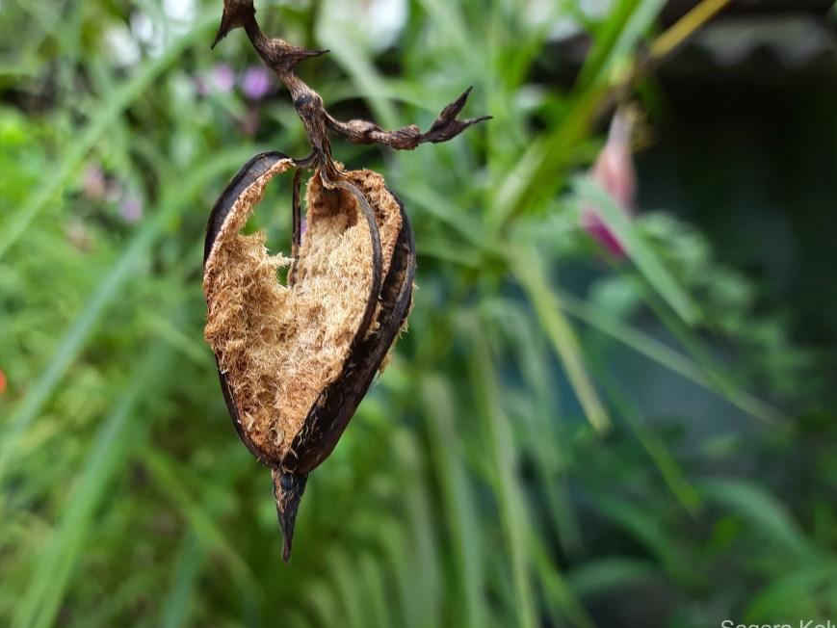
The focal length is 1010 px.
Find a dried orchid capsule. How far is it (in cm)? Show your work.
Position in the image: (304, 319)
Edges: (283, 555), (318, 173)
Size in the image = √((318 − 283)² + (555 − 173)²) = 384 px
Physical size ≈ 4.7 cm
Distance = focal length × physical size / size in the image = 1010 × 4.7 / 384 = 12.4 cm
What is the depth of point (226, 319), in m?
0.123
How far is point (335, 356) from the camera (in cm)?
11.7
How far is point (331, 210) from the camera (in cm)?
13.7
